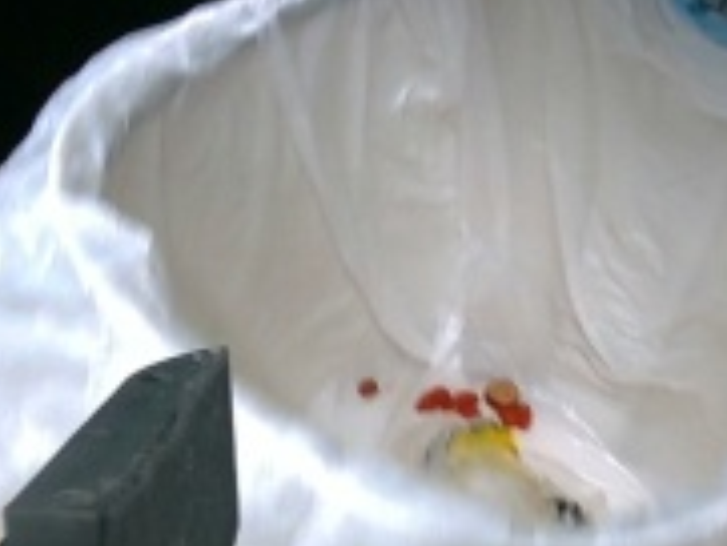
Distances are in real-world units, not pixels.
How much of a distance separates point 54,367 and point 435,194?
0.189 metres

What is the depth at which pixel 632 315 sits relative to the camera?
0.330m

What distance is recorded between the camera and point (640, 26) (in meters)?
0.266

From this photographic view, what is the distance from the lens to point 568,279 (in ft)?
1.121

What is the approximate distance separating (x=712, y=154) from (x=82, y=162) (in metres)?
0.183

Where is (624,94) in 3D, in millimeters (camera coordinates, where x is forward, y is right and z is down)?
(281, 85, -57)

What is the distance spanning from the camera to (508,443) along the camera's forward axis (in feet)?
1.241

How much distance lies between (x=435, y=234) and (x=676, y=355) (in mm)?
104

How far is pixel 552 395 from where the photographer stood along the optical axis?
0.378 meters

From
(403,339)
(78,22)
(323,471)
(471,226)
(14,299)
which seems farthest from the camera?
(78,22)

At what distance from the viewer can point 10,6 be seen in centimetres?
112.3

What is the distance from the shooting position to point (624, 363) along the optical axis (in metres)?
0.346

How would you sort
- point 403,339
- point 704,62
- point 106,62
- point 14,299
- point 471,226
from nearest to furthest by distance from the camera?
point 14,299
point 106,62
point 704,62
point 471,226
point 403,339

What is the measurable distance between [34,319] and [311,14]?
4.98 inches

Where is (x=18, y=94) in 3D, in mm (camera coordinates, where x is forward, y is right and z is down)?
(1207, -450, -232)

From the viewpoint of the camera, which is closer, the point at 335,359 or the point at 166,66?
the point at 166,66

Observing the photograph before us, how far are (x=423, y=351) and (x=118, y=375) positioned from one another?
0.233m

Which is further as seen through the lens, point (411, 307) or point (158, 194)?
point (411, 307)

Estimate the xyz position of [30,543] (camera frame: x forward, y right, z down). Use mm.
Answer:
(66, -25, 21)

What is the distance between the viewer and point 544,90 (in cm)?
30.0

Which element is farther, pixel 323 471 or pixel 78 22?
pixel 78 22

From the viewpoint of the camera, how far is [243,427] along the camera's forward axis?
14.7cm

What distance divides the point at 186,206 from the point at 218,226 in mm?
20
